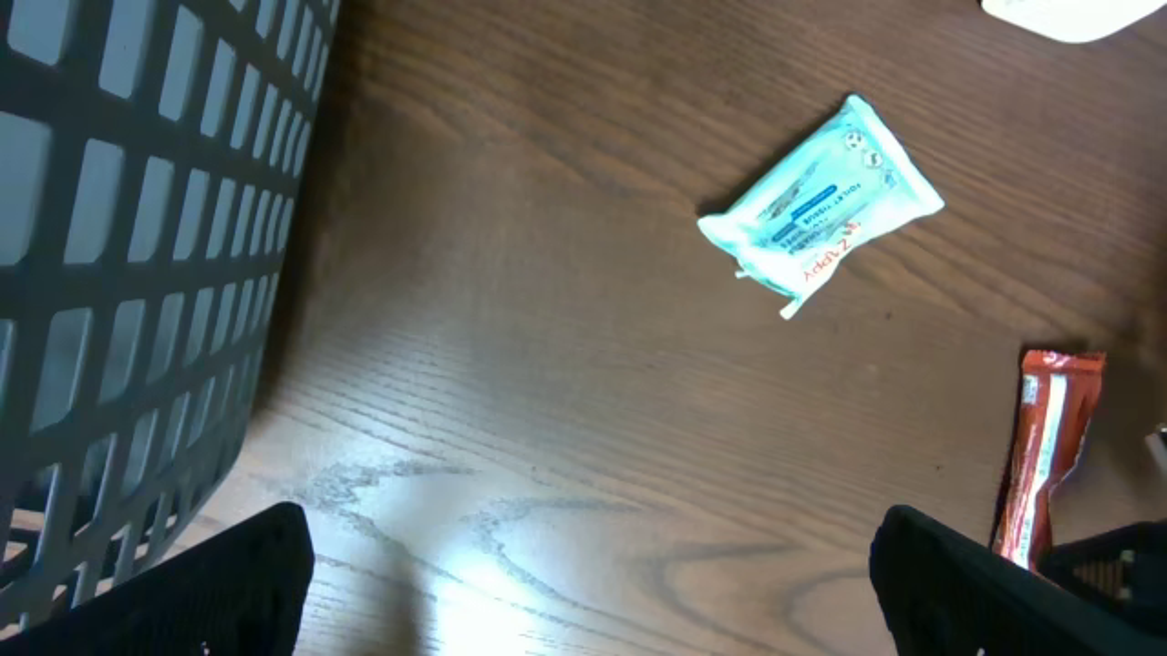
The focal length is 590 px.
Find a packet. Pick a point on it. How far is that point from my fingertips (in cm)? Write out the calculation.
Where the fingertips would meet: pixel (581, 539), depth: about 9.5 cm
Packet: pixel (845, 190), depth: about 33.8 cm
Ahead = object depth - fingertip depth = 33.8 - 9.5 = 24.3 cm
Right of the fingertips: about 14.8 cm
Down from the fingertips: about -11.4 cm
Straight-line distance = sqrt(ahead^2 + right^2 + down^2) = sqrt(24.3^2 + 14.8^2 + (-11.4)^2) = 30.7 cm
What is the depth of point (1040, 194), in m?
0.393
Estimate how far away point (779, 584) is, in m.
0.397
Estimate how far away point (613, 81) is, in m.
0.340
